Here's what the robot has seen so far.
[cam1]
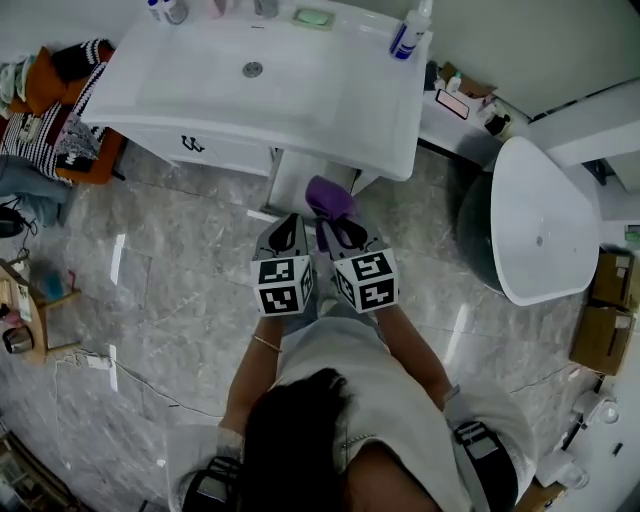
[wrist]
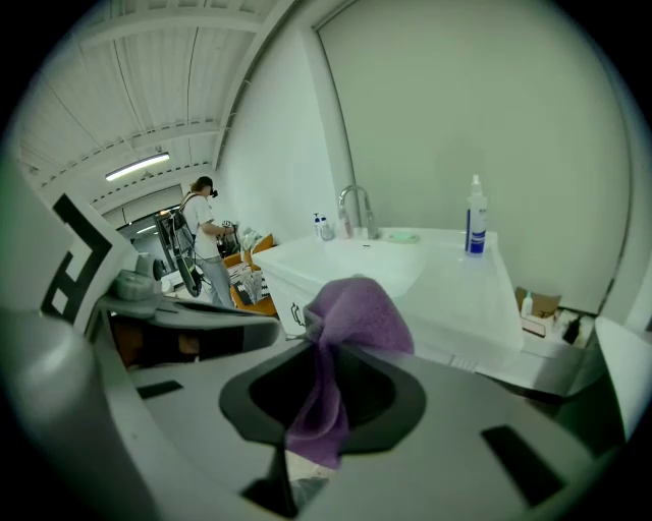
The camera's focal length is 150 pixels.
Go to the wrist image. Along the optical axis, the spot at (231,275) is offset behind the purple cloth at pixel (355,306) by 172 centimetres.
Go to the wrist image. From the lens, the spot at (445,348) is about 18 centimetres away.
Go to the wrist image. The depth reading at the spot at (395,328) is 11 centimetres.
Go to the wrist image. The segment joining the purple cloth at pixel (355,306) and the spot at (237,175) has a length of 287 centimetres.
